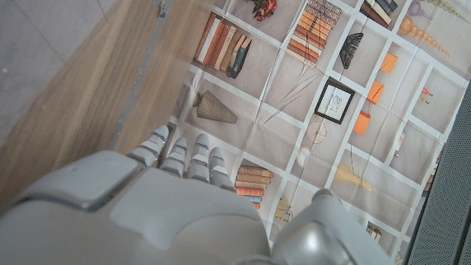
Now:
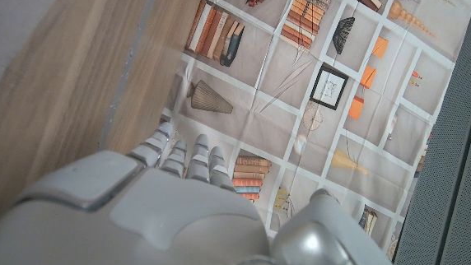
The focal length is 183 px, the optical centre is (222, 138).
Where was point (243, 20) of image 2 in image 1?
[250, 34]
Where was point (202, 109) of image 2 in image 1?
[208, 118]
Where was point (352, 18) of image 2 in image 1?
[361, 34]
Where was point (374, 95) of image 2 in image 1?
[381, 110]
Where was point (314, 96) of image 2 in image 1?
[319, 110]
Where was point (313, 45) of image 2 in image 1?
[319, 60]
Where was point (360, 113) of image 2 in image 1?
[366, 129]
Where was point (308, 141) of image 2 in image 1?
[311, 154]
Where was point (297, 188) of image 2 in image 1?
[299, 200]
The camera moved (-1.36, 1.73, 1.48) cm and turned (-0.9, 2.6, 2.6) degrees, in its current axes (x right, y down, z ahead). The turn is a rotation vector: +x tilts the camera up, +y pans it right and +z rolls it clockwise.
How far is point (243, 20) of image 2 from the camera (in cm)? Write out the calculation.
Match in image 1: (250, 34)
Lens distortion: small, but non-square pixels can throw off triangulation
Depth ≈ 52.4 cm
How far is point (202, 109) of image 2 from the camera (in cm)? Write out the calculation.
Match in image 1: (208, 118)
Lens distortion: small
Corrected for the turn = (208, 118) rotated by (0.9, -2.6, -2.6) degrees = (199, 116)
Parallax in y = 116 - 109 = 7 px, too small to triangulate
Depth ≈ 52.2 cm
